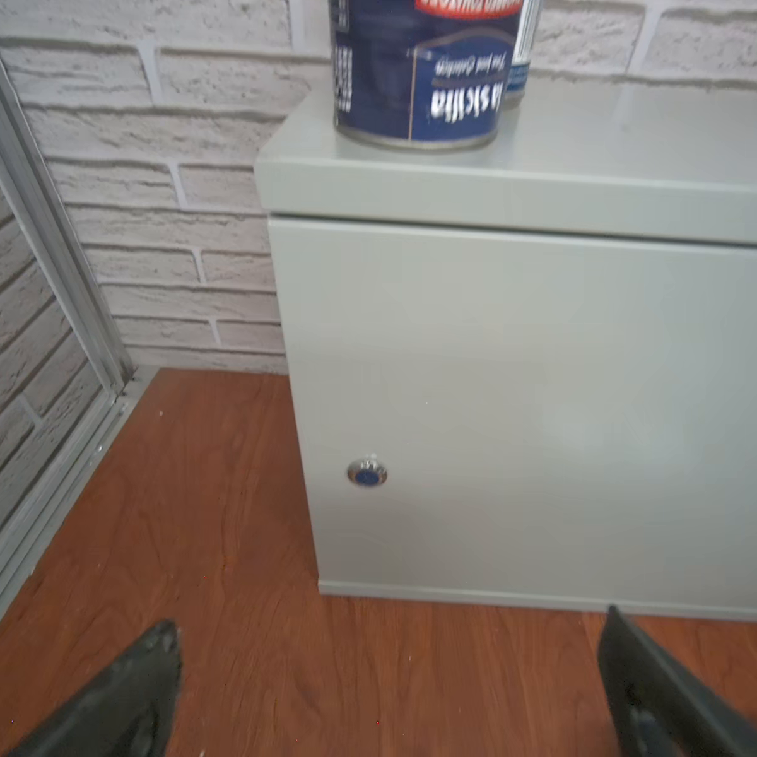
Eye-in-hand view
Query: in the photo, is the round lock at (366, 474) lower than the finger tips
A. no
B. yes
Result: A. no
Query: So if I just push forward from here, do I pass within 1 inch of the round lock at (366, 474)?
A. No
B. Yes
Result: A. No
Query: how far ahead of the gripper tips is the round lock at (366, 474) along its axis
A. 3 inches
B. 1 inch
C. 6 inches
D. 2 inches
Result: C. 6 inches
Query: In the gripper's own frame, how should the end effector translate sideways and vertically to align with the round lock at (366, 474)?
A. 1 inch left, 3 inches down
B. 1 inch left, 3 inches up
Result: A. 1 inch left, 3 inches down
